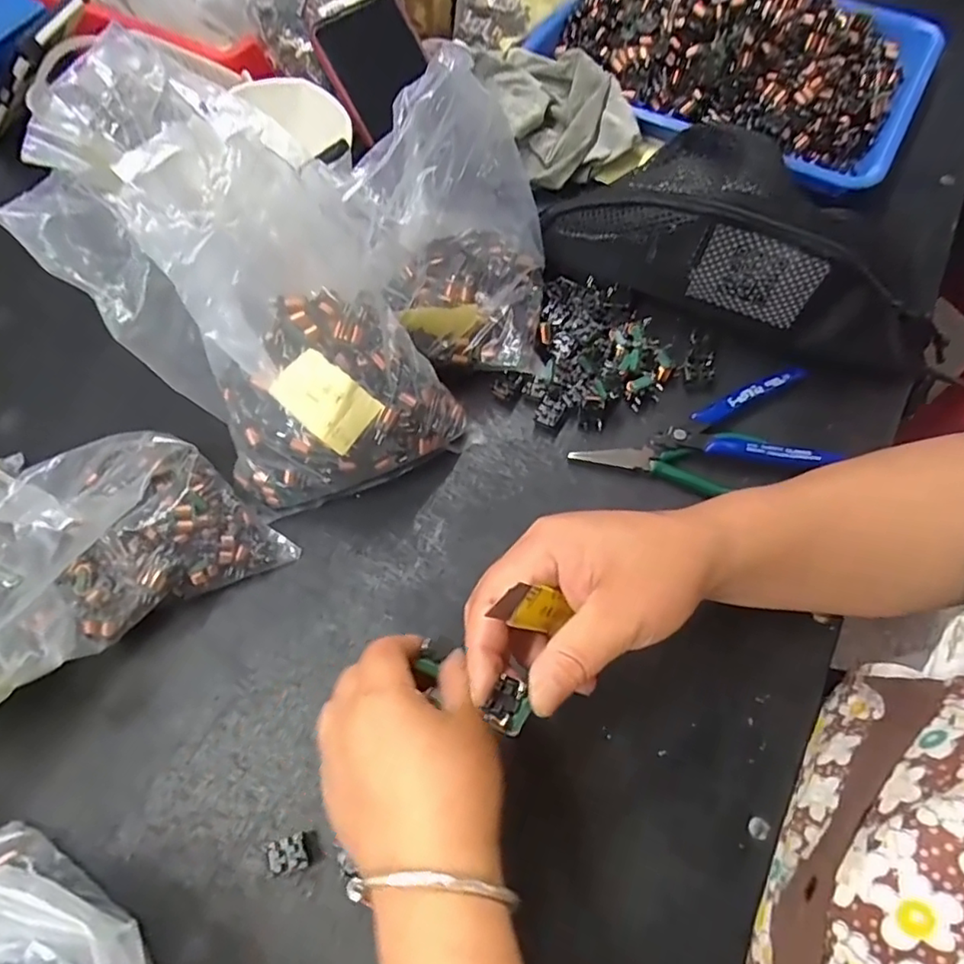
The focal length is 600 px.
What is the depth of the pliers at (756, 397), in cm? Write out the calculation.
Edges: (654, 445), (805, 374)
Actual size across the view ≈ 11.0 cm
Size in pixels = √((805 − 654)² + (445 − 374)²) = 167 px
Distance = focal length × actual size ÷ size in pixels = 600 × 11.0 ÷ 167 = 39.5 cm
